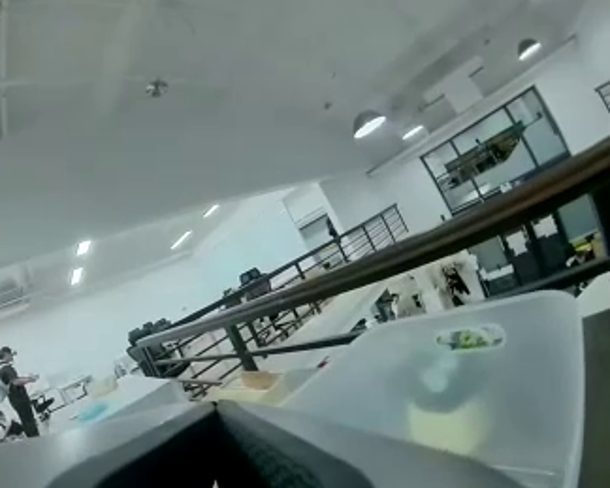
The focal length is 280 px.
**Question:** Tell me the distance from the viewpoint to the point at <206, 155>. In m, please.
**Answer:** 3.198 m

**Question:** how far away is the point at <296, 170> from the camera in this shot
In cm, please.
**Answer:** 438.9 cm

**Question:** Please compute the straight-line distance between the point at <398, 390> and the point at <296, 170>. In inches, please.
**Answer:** 167.3 in

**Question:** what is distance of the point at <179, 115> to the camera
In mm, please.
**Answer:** 3023 mm

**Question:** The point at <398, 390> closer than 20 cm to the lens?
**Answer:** No

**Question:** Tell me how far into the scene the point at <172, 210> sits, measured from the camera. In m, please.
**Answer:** 2.757 m

